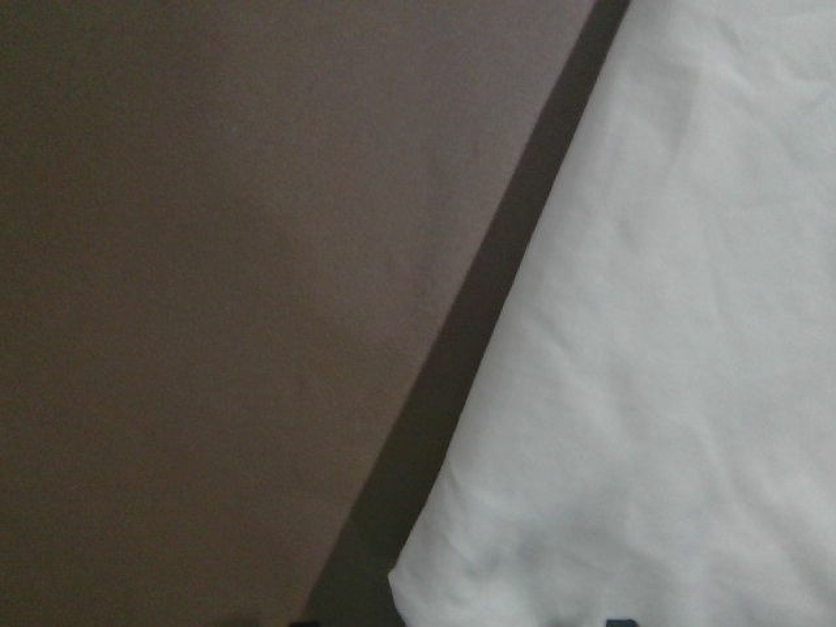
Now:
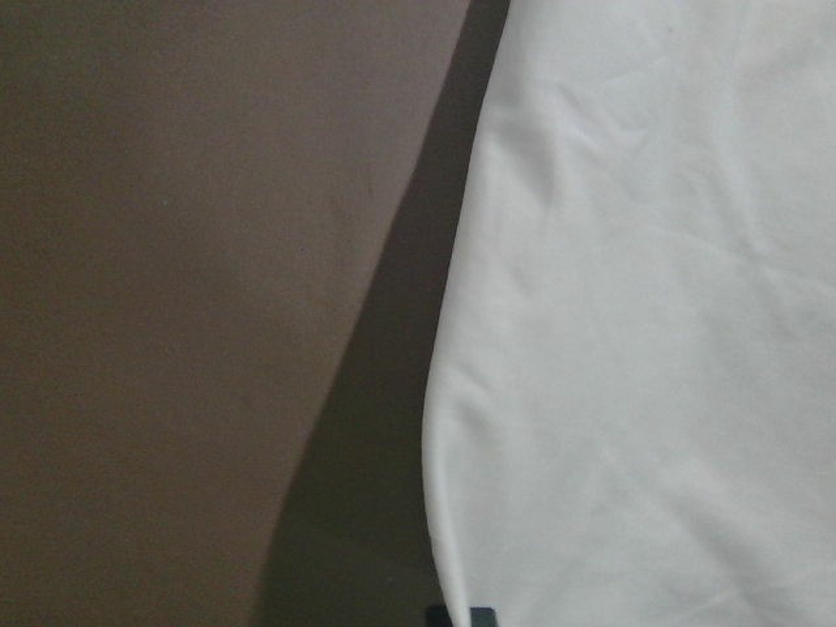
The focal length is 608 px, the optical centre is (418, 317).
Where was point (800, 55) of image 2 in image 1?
out of view
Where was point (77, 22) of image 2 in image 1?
out of view
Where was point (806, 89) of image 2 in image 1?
out of view
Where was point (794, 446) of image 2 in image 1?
out of view
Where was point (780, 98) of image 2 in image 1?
out of view
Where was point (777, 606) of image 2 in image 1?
out of view
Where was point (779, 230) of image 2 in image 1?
out of view
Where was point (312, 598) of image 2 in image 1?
out of view
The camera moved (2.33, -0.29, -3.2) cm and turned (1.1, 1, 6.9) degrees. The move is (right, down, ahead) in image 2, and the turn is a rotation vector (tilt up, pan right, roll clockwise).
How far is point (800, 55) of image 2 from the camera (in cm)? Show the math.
In image 1: out of view, so can't triangulate
Estimated depth ≈ 23.1 cm
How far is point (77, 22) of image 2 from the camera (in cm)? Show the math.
In image 1: out of view, so can't triangulate
Estimated depth ≈ 18.3 cm
